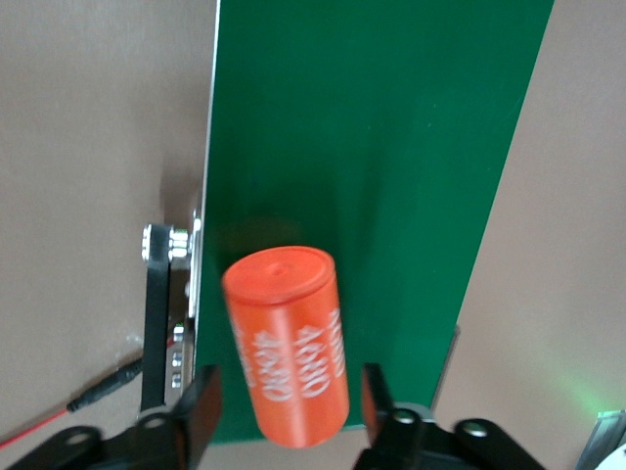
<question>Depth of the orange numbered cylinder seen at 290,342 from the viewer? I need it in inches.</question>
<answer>About 5.7 in.</answer>
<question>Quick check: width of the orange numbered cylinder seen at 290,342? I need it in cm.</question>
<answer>About 4.4 cm.</answer>
